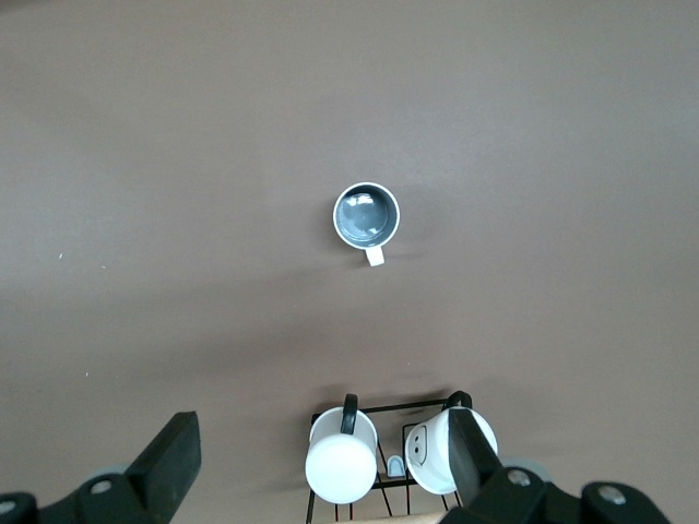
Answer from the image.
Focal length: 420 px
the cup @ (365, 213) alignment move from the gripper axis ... 3.3cm right and 8.0cm up
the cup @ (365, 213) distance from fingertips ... 44.8cm
